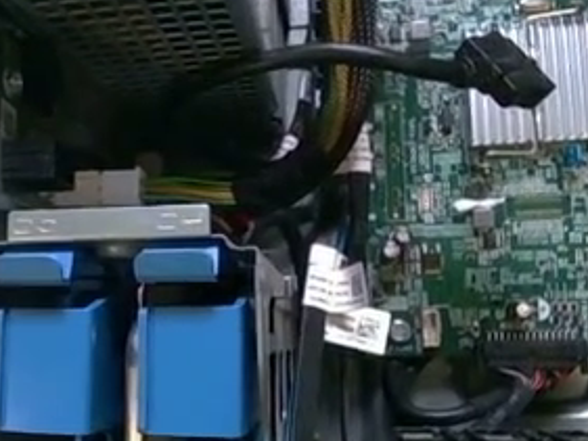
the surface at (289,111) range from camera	0.320 metres
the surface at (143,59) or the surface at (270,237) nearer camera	The surface at (143,59)
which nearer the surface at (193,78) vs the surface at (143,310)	The surface at (143,310)
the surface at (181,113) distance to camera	0.257 metres
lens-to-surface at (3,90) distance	0.193 metres
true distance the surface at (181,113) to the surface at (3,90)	0.073 metres
